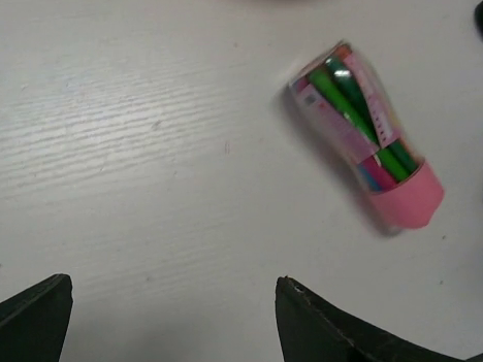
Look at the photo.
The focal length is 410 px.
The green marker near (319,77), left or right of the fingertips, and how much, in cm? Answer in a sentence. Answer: Measured sideways from the fingers, the position of the green marker near (319,77) is 8.4 cm to the right.
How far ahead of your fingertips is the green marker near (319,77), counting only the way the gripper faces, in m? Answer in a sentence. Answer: Depth-wise, along the approach, the green marker near (319,77) lies in front of the fingers by 0.146 m.
